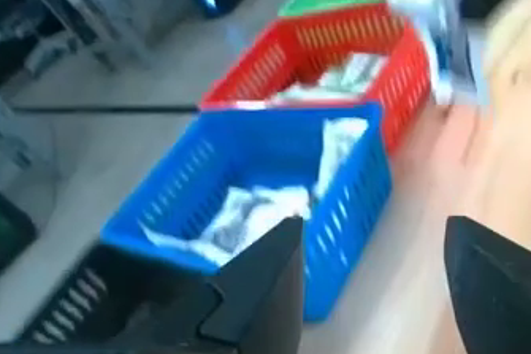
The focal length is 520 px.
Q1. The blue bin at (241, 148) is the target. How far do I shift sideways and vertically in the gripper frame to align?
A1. left 0.075m, down 0.066m

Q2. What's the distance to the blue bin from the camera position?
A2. 0.367m

